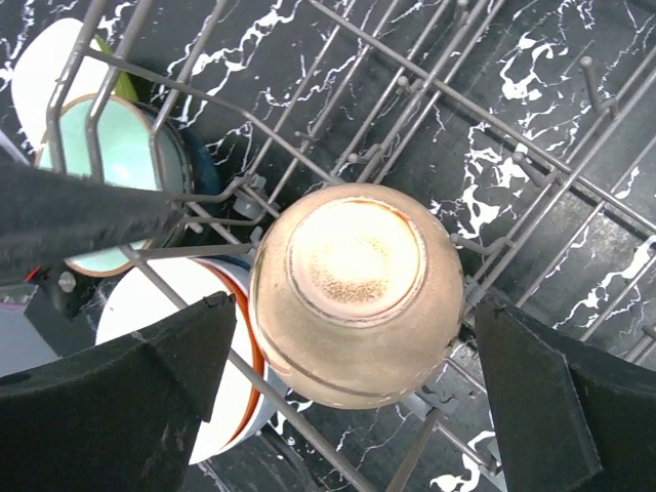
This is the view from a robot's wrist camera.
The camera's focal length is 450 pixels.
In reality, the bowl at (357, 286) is 97 millimeters wide.
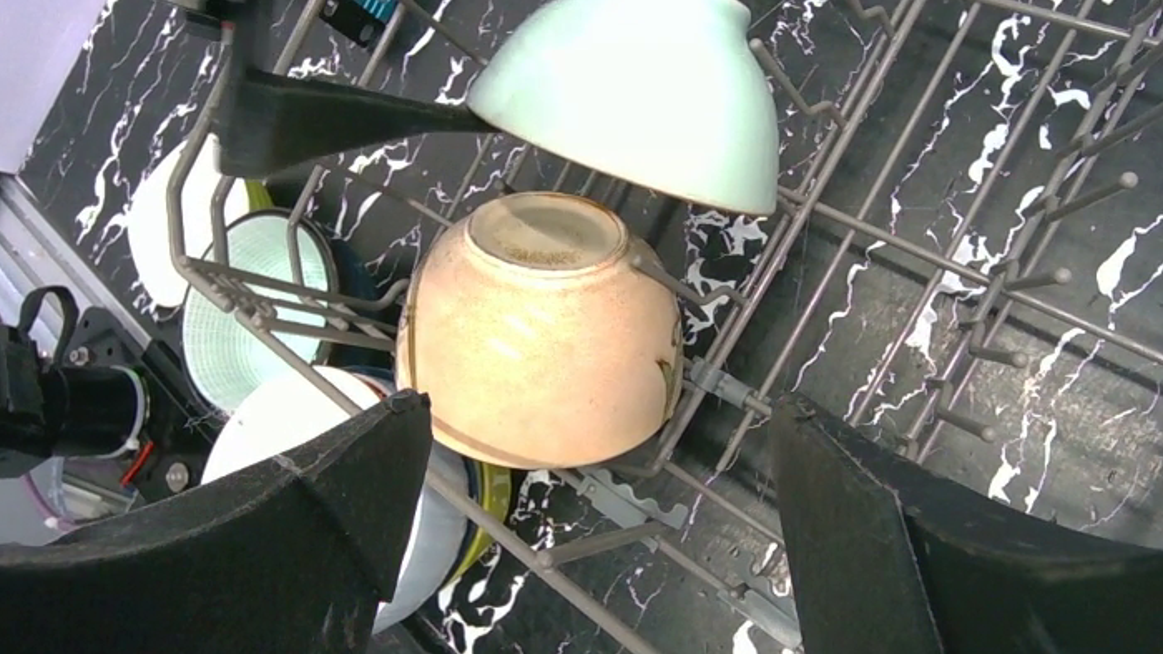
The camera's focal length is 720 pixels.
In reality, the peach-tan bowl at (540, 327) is 102 millimeters wide.
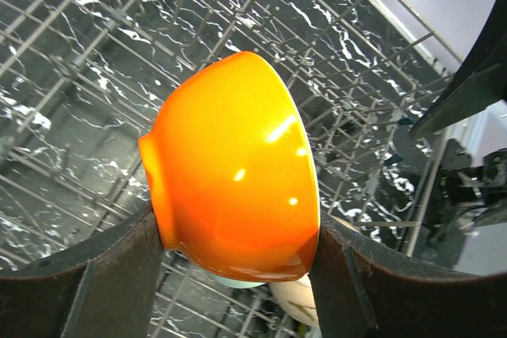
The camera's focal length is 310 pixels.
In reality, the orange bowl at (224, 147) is 63 millimeters wide.
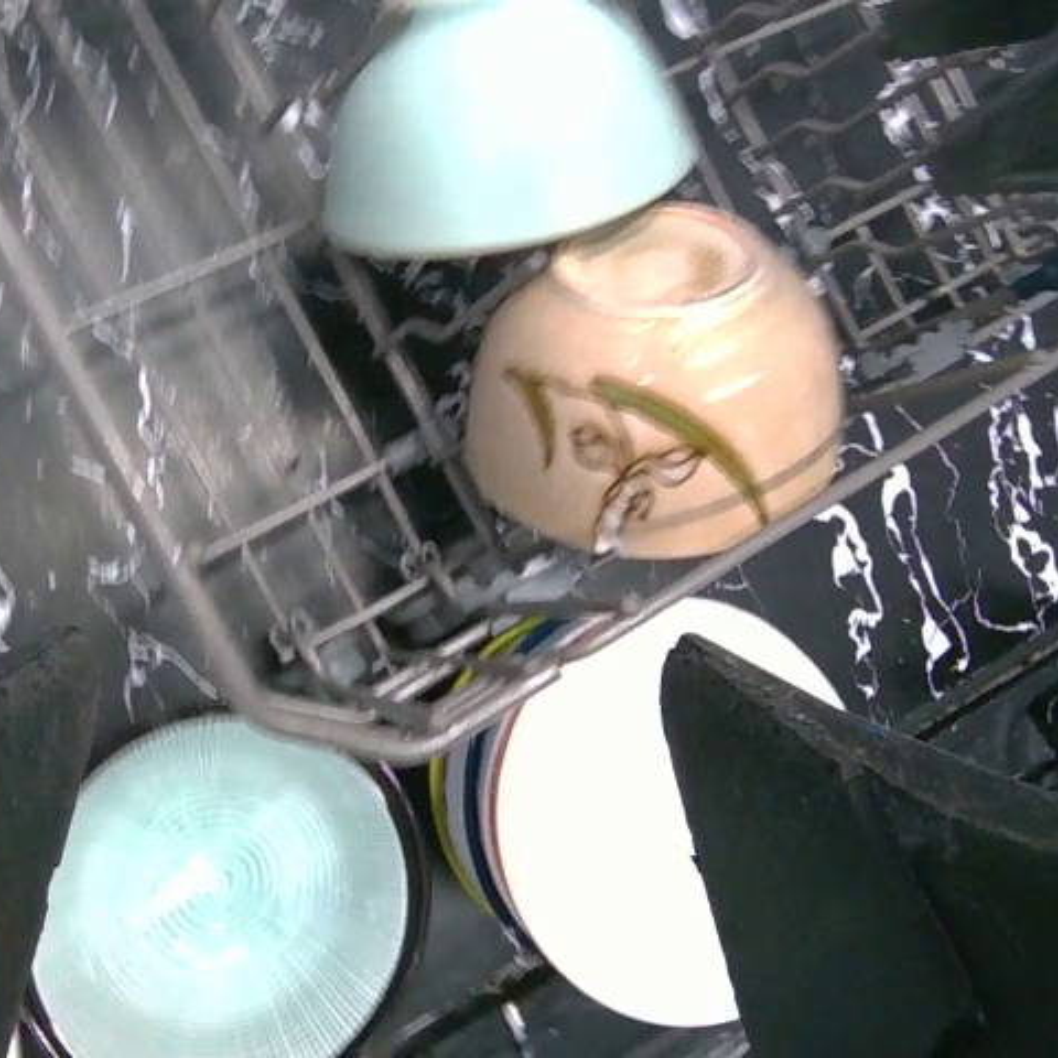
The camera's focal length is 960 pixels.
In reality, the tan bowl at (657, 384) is 104 millimeters wide.
